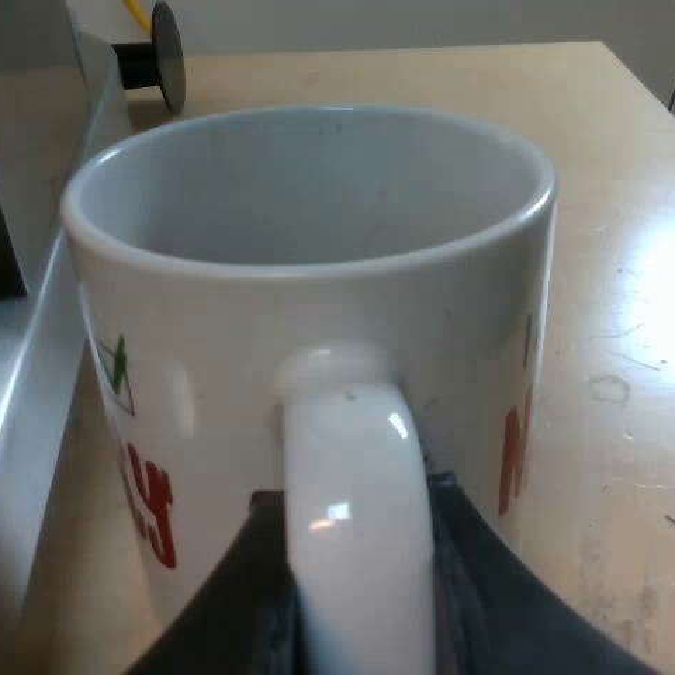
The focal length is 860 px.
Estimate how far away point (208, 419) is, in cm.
13.6
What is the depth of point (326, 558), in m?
0.087
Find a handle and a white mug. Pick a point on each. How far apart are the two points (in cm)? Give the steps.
Handle: at (359, 526), depth ~ 9.0 cm
White mug: at (315, 281), depth ~ 12.2 cm
Difference across the image ~ 2.9 cm
Depth difference = 12.2 - 9.0 = 3.2 cm
Straight-line distance = sqrt(difference across the image**2 + depth difference**2) = sqrt(2.9**2 + 3.2**2) = 4.3 cm
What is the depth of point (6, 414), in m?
0.183
